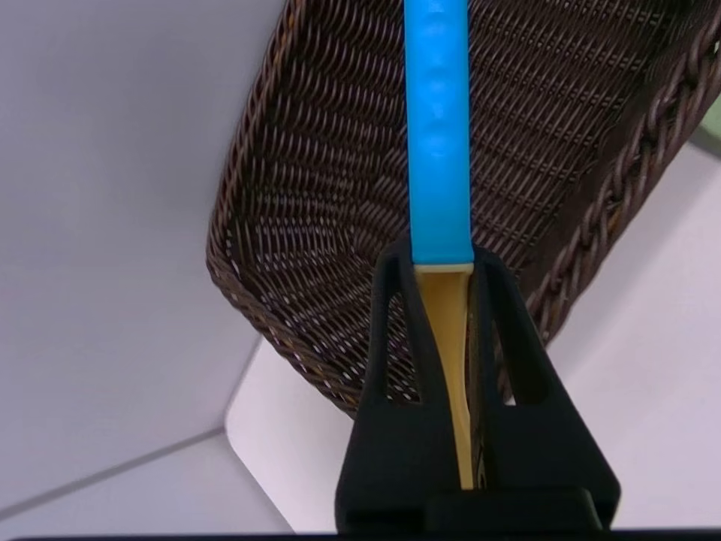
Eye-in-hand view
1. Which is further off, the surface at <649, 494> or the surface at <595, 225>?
surface at <649, 494>
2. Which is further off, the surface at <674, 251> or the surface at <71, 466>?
surface at <71, 466>
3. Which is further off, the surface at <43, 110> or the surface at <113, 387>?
surface at <113, 387>
